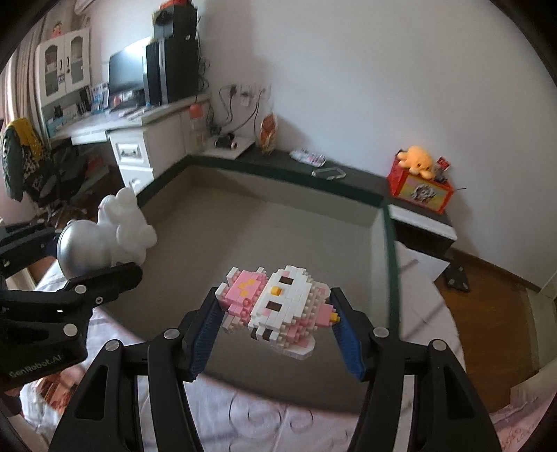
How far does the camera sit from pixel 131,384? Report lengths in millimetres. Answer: 51 millimetres.
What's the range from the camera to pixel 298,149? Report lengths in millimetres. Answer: 1135 millimetres.
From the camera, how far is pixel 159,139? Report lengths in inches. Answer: 32 inches.
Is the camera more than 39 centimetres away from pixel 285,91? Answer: Yes.
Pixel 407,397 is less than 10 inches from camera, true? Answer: Yes.
